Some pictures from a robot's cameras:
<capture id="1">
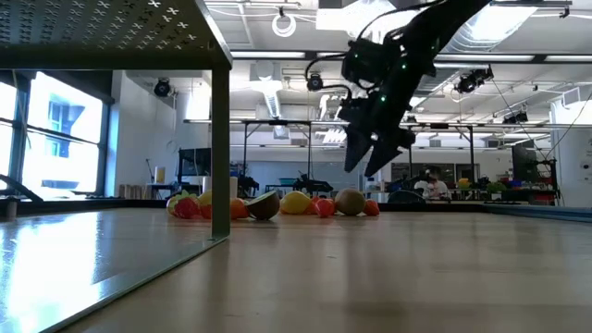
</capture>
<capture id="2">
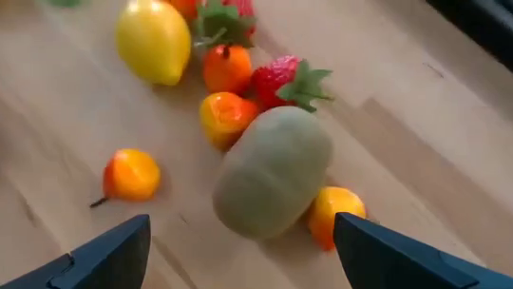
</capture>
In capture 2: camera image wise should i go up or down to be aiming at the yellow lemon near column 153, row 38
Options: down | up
up
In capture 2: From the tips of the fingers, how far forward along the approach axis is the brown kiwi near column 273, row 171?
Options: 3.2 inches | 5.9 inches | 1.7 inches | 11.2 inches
1.7 inches
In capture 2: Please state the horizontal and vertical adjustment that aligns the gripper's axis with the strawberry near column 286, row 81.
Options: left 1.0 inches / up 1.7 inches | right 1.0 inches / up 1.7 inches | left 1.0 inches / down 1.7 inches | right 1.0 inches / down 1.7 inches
right 1.0 inches / up 1.7 inches
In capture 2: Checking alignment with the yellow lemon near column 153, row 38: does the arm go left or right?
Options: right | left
left
